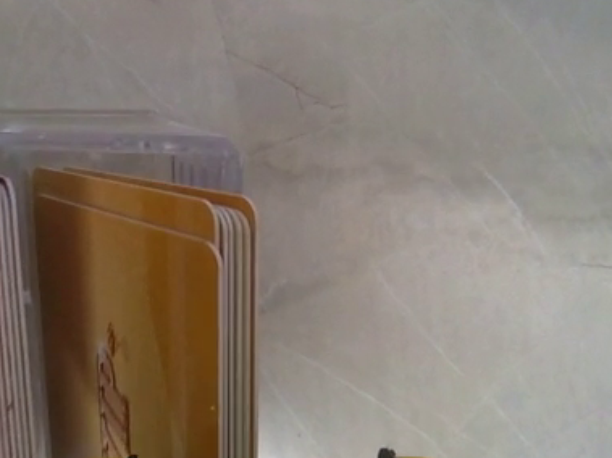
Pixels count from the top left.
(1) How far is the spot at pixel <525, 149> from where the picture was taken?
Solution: 15.0 cm
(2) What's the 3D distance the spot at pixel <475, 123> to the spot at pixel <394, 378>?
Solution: 6.4 cm
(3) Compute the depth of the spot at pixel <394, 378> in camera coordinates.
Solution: 15.9 cm
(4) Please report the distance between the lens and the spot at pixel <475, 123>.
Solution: 14.8 cm
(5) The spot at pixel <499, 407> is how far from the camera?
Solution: 16.2 cm
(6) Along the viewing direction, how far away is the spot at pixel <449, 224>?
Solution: 15.2 cm
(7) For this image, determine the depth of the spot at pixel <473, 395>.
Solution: 16.1 cm
